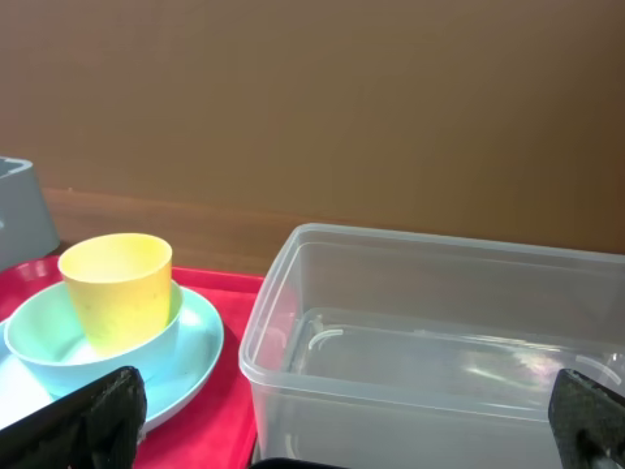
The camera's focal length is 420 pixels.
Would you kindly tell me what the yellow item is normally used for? It looks like a cup, which is normally used for holding drinks.
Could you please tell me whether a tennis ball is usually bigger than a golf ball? Yes, a tennis ball is bigger than a golf ball.
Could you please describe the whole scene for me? A yellow cup sits in a pale blue-green bowl, with plates beneath it on a red tray at the left. To the right is a large, see-through plastic container, and a plain brown surface fills the background. Dark gripper fingers show at the lower left and right edges.
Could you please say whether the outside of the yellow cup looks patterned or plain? It looks plain, with no obvious printed pattern.
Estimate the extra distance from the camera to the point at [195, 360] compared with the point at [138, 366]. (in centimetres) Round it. The point at [195, 360] is farther by 5cm.
